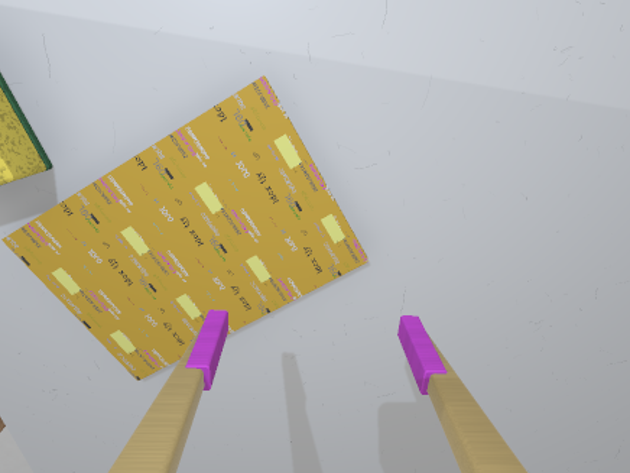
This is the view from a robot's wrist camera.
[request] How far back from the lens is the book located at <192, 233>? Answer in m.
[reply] 0.254
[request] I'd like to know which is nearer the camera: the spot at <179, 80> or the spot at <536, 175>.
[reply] spot at <179, 80>
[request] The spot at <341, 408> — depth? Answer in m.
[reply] 0.334
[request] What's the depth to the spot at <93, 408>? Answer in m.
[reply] 0.321
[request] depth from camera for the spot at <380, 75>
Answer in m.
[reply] 0.231
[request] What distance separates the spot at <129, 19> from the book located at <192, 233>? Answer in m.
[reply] 0.136
